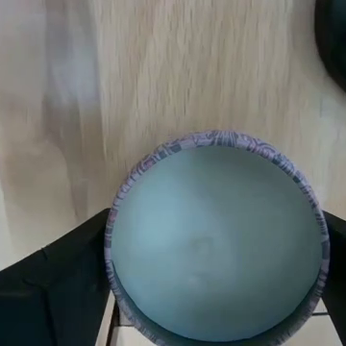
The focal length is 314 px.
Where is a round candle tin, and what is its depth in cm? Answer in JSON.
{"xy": [216, 235], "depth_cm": 9.3}
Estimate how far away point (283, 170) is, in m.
0.080
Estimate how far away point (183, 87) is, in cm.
11.1
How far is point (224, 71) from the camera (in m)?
0.111
